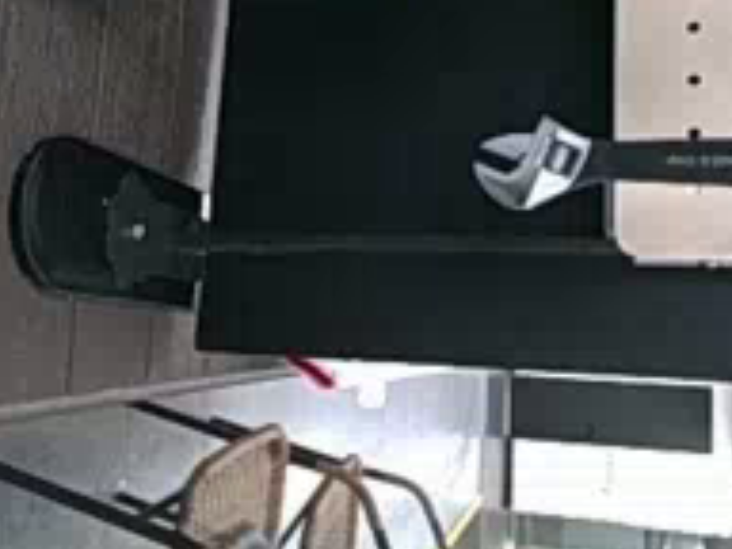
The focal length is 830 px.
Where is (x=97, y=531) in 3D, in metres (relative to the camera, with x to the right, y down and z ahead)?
(-0.587, 0.559, 1.823)

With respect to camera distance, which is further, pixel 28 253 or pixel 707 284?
pixel 707 284

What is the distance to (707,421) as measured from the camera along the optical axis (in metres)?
4.320

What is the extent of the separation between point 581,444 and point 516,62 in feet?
14.067

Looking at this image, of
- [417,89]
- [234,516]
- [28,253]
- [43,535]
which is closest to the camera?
[28,253]

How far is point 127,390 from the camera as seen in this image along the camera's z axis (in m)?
0.504

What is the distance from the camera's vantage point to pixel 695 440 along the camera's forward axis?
4.335 m

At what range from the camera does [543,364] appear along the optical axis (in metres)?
0.494

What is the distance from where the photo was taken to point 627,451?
4457mm

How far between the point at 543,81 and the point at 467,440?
4335 mm

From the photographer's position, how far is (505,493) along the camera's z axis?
15.205ft

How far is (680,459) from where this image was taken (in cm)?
435.4

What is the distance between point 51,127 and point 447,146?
23.4 centimetres

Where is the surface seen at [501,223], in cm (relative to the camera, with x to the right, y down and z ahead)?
(8.1, -3.2, 50.2)

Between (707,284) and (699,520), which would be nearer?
(707,284)

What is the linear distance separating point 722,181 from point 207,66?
356mm

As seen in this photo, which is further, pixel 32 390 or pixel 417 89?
pixel 417 89

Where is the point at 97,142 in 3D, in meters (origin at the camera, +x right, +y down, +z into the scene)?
(-0.150, -0.074, 0.453)

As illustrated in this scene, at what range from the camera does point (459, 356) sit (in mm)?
510

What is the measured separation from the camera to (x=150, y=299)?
509 millimetres

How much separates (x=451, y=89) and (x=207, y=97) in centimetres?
17.7

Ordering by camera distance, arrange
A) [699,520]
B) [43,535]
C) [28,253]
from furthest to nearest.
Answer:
1. [699,520]
2. [43,535]
3. [28,253]

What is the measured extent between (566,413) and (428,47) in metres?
4.255
